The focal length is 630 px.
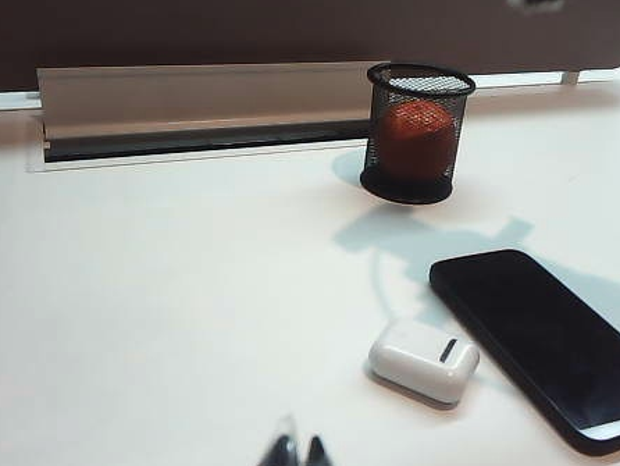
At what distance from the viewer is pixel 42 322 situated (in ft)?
1.227

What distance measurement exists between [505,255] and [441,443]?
17.6 cm

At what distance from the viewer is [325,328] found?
0.377 metres

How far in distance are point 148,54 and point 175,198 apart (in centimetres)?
22.1

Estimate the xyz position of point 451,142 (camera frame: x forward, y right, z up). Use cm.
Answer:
(52.3, 11.9, 7.6)

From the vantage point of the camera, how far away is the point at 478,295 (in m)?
0.394

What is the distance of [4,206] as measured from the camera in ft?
1.606

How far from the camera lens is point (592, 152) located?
0.652 metres

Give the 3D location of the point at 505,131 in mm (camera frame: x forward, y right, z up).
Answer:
(694, 220, 114)

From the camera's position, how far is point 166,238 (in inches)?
18.08

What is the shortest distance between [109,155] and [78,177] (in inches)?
2.02

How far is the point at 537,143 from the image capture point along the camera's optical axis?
2.179 feet

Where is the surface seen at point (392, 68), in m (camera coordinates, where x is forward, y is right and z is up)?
(0.545, 0.072, 0.144)

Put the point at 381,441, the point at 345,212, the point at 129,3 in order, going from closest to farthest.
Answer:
the point at 381,441 → the point at 345,212 → the point at 129,3

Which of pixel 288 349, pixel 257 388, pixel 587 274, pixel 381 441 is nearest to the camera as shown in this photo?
pixel 381 441

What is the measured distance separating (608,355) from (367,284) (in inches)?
5.98

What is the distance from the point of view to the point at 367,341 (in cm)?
36.9

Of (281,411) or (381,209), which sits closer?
(281,411)

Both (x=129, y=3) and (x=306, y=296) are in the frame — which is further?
(x=129, y=3)

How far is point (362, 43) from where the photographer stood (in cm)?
73.0

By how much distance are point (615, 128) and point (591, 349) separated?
0.465m

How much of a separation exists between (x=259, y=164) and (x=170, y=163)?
0.078 m

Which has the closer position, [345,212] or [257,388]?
[257,388]
